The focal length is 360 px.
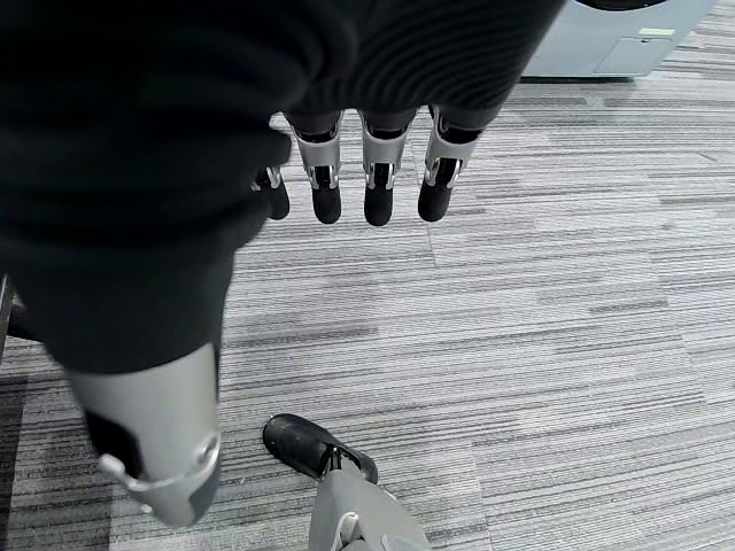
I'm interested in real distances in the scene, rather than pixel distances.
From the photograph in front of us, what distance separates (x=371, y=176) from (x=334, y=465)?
0.421 metres

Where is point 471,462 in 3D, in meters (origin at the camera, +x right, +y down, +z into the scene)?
(0.187, 0.261, 0.561)

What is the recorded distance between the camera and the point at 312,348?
0.594 metres

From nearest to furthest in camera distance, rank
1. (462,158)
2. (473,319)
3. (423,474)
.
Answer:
(462,158), (423,474), (473,319)

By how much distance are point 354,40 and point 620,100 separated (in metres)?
1.100

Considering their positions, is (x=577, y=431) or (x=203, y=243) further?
(x=577, y=431)

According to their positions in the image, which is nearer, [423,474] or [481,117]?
[481,117]

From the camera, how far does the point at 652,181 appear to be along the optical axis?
0.784 m

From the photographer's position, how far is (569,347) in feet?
2.098

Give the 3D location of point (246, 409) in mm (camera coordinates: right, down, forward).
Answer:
(-158, 178, 555)

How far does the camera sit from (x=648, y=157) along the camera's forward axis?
806 mm

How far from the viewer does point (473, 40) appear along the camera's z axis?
65 mm

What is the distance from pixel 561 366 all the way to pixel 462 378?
0.587 ft

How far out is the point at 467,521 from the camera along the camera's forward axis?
1.753ft

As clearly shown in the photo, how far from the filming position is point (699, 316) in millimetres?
687

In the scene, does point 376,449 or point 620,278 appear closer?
point 376,449

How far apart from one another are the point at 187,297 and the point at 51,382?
25.54 inches

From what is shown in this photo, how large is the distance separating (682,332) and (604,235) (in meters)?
0.223

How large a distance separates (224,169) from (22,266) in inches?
1.17

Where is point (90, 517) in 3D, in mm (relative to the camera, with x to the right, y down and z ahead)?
(-354, 306, 493)

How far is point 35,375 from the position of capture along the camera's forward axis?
0.540 meters

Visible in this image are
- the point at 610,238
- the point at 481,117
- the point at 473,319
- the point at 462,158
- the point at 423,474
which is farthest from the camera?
the point at 610,238

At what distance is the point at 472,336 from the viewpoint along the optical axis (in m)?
0.628
